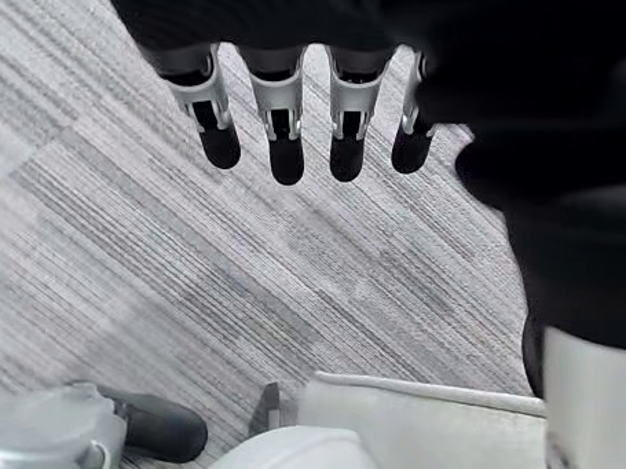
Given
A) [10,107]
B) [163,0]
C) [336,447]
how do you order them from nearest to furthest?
[163,0] < [336,447] < [10,107]

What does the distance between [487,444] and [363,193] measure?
508 mm

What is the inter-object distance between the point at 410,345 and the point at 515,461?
504mm

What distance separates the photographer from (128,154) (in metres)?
0.555

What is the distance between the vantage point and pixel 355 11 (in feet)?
0.225

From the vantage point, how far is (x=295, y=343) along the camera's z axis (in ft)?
1.991

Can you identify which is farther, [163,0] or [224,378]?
[224,378]

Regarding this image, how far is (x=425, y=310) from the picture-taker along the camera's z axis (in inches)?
27.31

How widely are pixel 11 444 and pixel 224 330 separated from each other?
0.379 metres

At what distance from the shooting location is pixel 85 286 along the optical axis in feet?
1.709

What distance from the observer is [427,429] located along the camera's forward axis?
228 millimetres

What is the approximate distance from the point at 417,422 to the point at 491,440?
0.048m

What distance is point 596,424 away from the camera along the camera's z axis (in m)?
0.072

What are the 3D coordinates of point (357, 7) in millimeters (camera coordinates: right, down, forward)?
(7, -34, 65)

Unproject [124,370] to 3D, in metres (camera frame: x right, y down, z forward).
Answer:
(-0.231, 0.167, 0.526)

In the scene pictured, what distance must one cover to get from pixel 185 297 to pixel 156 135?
21.9 centimetres

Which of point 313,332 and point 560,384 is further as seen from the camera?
point 313,332

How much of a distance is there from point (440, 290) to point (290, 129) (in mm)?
591

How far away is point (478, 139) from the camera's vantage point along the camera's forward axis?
0.216ft

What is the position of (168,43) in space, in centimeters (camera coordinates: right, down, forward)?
(-2.9, -3.8, 8.5)

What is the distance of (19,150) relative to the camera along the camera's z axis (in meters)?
0.514

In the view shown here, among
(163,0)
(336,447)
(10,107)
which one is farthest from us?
(10,107)

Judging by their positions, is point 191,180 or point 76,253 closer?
point 76,253
